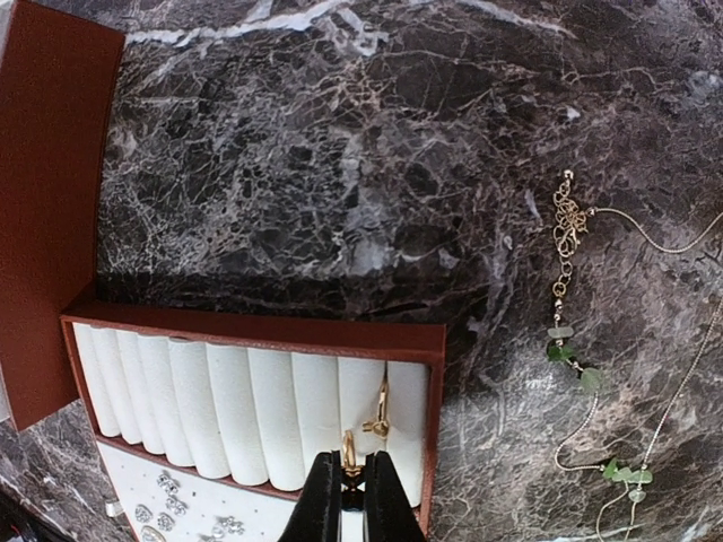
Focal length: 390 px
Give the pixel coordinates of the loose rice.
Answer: not in the image
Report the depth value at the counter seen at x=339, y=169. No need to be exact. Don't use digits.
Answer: twelve centimetres
